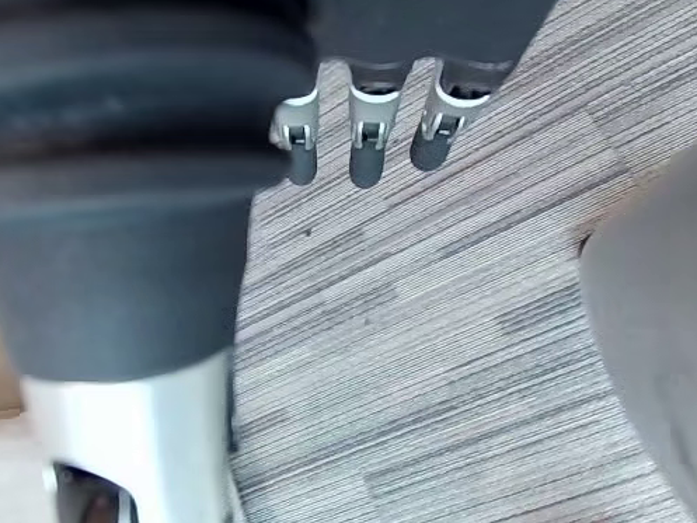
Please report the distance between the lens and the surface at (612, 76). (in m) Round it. About 0.55 metres.
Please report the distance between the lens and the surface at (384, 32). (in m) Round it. About 0.08 metres.
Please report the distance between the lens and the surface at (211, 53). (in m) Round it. About 0.05 metres.
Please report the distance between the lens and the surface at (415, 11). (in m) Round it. About 0.08 metres.
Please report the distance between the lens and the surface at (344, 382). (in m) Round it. About 0.57 metres.
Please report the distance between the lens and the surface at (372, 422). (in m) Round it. About 0.55 metres.
